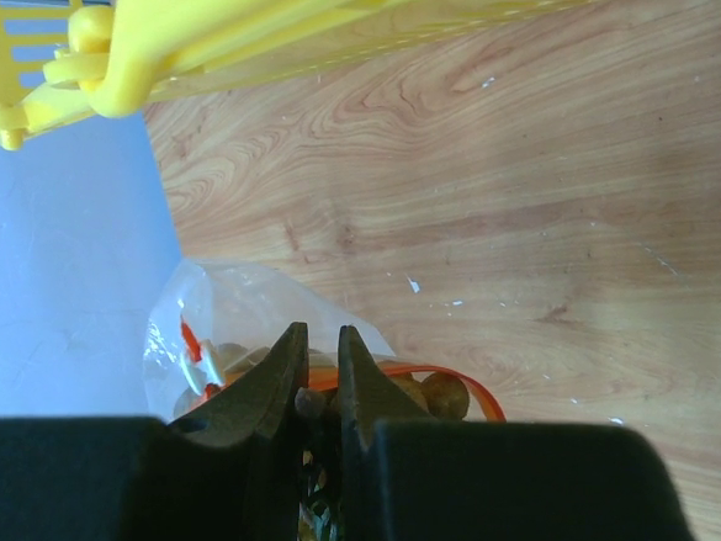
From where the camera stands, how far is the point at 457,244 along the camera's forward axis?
0.343 metres

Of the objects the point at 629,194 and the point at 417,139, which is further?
the point at 417,139

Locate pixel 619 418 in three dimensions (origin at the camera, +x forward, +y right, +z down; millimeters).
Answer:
(288, 154, 88)

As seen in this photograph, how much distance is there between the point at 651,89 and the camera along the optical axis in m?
0.234

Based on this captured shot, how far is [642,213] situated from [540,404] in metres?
0.144

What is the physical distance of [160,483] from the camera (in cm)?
3.2

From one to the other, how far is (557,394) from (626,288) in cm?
8.8

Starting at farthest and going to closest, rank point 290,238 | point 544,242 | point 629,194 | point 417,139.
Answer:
point 290,238 → point 417,139 → point 544,242 → point 629,194

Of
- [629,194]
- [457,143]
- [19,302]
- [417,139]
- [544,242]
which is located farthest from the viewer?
[19,302]

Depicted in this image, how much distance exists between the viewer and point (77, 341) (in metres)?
0.689

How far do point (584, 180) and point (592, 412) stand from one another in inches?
5.63

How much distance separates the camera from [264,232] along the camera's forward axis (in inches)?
21.25

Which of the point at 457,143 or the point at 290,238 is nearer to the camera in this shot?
the point at 457,143

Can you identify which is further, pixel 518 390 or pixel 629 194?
pixel 518 390

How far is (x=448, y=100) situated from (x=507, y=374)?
0.630 feet

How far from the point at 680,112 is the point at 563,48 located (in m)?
0.068

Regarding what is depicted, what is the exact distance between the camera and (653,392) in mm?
269

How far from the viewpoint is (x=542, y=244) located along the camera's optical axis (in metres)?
0.295

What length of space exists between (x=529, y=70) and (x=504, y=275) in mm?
126

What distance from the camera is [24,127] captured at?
0.199 meters

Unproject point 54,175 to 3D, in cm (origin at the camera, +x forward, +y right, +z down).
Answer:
(68.1, -44.6, -13.9)

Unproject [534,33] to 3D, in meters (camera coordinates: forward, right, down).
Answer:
(0.267, 0.096, -0.131)

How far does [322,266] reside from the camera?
0.472 metres
